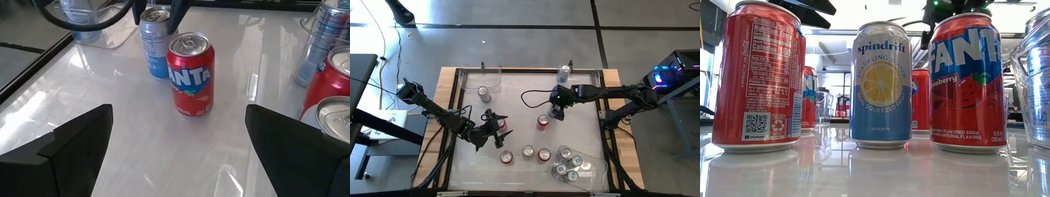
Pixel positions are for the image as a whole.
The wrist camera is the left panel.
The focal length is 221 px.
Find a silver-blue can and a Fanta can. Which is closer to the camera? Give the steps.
Silver-blue can: at (155, 44), depth ≈ 37.4 cm
Fanta can: at (190, 74), depth ≈ 28.0 cm
Comparison: 28.0 < 37.4
Answer: Fanta can
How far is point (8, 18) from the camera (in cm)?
312.1
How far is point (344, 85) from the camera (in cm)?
21.8
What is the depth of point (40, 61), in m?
0.51
